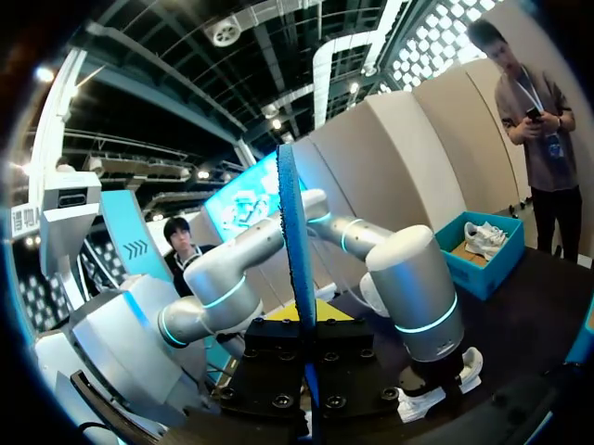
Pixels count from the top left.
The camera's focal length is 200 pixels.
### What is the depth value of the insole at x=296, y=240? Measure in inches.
About 3.0 inches.

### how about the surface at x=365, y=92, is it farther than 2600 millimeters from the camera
Yep.

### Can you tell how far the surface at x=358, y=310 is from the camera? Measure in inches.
About 32.5 inches.

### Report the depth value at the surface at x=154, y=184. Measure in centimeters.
About 442.2 centimeters.

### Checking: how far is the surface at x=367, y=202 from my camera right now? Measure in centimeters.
About 191.3 centimeters.

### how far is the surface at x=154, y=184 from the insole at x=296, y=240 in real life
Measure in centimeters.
About 654.2 centimeters.

